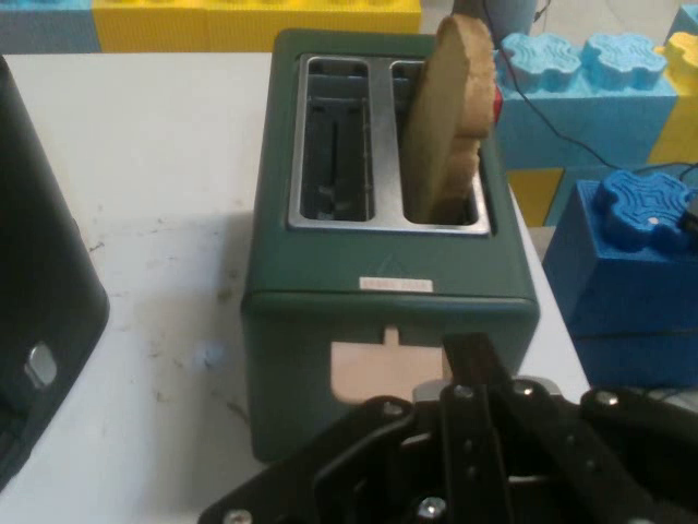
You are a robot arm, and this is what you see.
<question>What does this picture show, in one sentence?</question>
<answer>A dark green two-slot toaster with a slice of bread sticking out of one slot stands on a white surface, with a black gripper in front of it.</answer>
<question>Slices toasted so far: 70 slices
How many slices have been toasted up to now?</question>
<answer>So far, 70 slices have been toasted.</answer>
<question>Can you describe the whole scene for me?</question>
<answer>A green toaster sits on a slightly dirty white tabletop, with a slice of bread standing in its right slot and the left slot empty. A black gripper reaches in from the bottom near the toaster's pale lever, and a dark object stands at the left edge. Around the table are large blue and yellow toy-style building blocks, with a thin dark cable running over some of them.</answer>
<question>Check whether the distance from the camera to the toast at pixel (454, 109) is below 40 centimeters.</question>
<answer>Yes.</answer>
